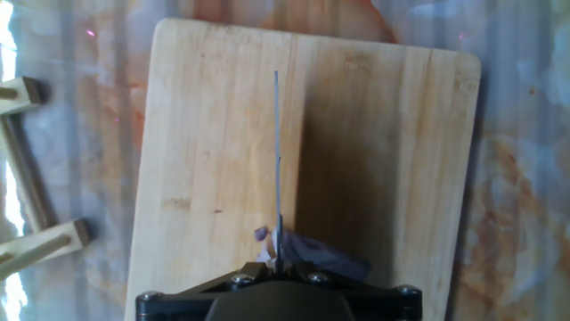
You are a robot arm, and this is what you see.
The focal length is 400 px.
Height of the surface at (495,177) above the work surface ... 0.000 m
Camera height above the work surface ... 0.308 m
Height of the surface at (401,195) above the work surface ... 0.017 m
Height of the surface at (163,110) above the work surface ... 0.019 m
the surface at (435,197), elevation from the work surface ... 0.018 m
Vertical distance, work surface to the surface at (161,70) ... 0.019 m
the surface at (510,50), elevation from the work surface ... 0.000 m
